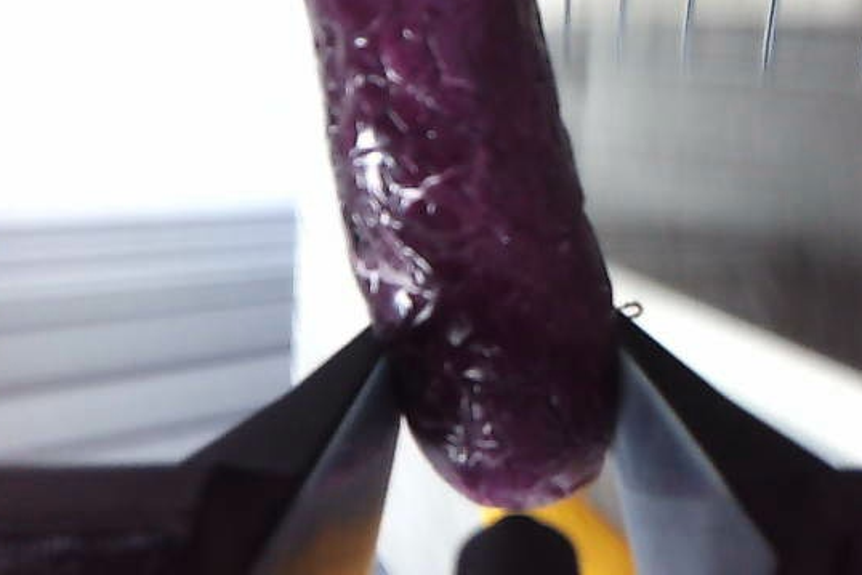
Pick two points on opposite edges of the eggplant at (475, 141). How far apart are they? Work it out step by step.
True size ≈ 3.3 cm
Endpoints: (336, 171), (563, 123)
Apparent size = √((563 − 336)² + (171 − 123)²) = 232 px
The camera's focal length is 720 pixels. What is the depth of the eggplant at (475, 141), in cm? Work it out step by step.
Distance = focal length × true size ÷ apparent size = 720 × 3.3 ÷ 232 = 10.2 cm
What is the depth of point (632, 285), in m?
0.297
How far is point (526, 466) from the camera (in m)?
0.105
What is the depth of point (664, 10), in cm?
27.5
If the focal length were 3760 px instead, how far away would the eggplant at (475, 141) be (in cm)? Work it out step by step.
Distance = focal length × true size ÷ apparent size = 3760 × 3.3 ÷ 232 = 53.5 cm
